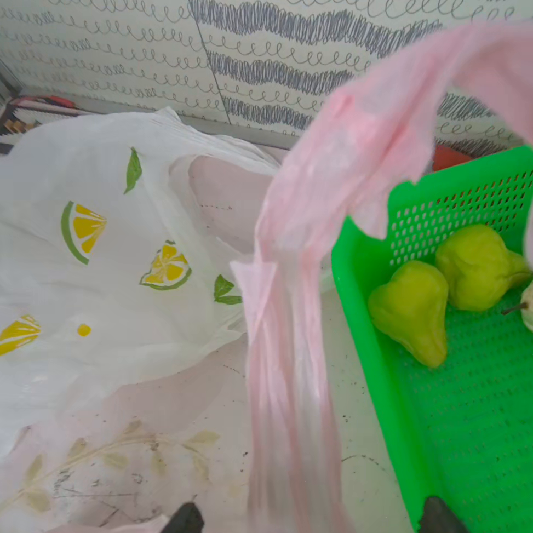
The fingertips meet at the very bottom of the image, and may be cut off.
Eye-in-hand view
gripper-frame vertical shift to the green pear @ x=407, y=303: Down 4.7 centimetres.
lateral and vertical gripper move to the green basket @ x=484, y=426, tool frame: Right 15.8 centimetres and down 14.5 centimetres.
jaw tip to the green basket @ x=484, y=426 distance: 28.7 centimetres.
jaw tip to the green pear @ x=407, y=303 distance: 24.3 centimetres.
